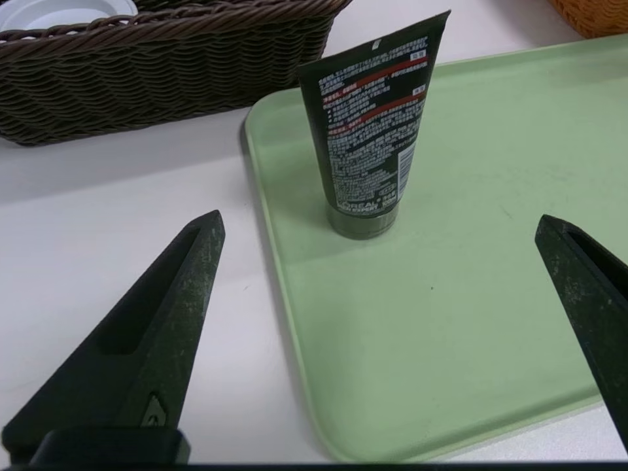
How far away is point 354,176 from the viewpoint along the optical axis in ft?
0.713

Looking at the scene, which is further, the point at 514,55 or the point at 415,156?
the point at 514,55

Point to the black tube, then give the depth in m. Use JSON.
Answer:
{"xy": [370, 131], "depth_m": 0.203}

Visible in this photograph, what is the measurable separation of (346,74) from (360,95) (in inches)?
0.52

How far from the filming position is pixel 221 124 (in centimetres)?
33.2

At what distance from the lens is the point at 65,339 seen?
24.7 centimetres

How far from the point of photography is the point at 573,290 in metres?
0.098

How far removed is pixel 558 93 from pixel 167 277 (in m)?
0.359

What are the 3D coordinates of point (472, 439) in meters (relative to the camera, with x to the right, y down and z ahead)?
(0.080, 0.102, 0.204)

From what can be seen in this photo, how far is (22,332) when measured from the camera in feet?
0.822

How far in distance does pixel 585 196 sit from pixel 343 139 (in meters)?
0.197

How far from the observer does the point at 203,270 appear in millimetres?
107

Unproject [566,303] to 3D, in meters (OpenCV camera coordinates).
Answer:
(0.064, 0.017, 0.102)

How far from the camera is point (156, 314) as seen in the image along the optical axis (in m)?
0.084

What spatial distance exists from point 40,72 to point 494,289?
29.8 cm

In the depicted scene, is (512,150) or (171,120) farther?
(171,120)

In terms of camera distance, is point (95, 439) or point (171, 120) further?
point (171, 120)

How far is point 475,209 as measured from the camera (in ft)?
0.917
